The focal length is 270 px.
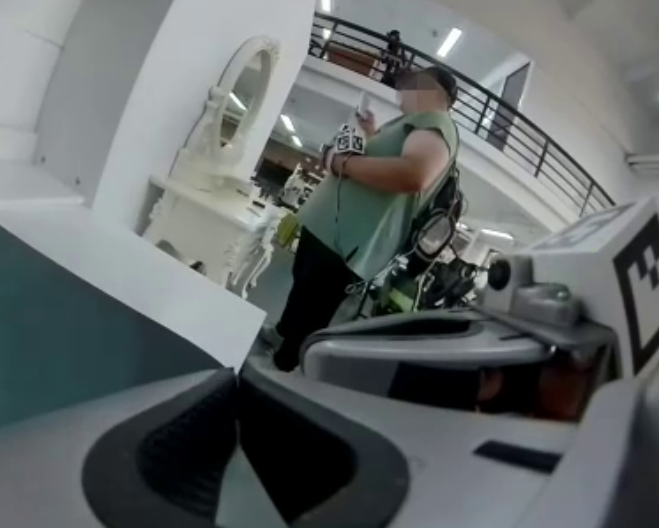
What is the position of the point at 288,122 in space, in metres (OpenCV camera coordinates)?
(-0.621, -2.584, 4.491)

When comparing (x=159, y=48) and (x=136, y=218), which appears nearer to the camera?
(x=159, y=48)

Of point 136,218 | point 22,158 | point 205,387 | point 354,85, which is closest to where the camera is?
point 205,387

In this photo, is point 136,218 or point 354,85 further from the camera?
point 354,85

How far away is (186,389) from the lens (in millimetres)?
77

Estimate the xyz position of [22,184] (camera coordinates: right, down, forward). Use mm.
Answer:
(-476, -123, 226)

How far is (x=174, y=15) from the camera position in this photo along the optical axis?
0.281 m

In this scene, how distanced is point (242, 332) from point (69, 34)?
666 millimetres

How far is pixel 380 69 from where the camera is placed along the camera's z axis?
12.295 ft

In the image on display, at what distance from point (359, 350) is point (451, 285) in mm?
3899

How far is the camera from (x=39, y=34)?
0.185 metres

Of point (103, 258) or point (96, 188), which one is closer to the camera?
point (103, 258)

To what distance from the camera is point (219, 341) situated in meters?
0.282

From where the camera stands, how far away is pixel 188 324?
27.2cm

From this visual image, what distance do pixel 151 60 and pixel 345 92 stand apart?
4042mm

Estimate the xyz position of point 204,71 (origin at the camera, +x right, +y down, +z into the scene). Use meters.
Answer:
(-0.423, -0.734, 0.775)

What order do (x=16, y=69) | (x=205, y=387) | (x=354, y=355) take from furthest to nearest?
(x=16, y=69), (x=354, y=355), (x=205, y=387)

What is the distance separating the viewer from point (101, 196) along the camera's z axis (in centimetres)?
34.7

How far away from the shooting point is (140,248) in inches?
13.55

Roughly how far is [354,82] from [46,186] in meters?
4.251

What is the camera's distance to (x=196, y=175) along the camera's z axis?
93.6 cm

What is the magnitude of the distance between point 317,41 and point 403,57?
140.2 cm

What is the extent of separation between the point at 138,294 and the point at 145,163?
2.450 ft
